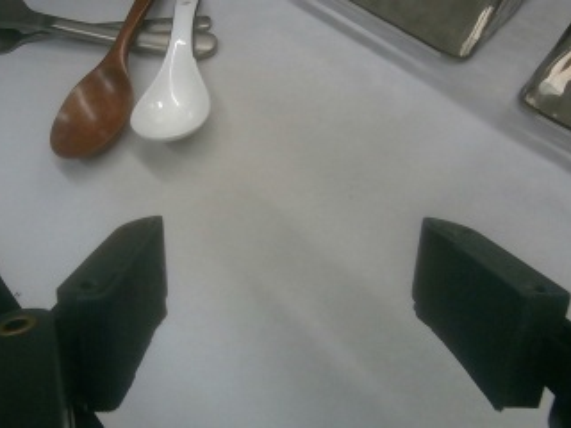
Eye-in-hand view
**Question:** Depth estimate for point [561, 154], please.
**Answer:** about 21.1 centimeters

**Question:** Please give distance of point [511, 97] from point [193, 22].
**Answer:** about 19.2 centimeters

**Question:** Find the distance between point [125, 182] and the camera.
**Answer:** about 20.5 centimeters

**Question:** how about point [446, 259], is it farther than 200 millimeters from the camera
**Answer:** no

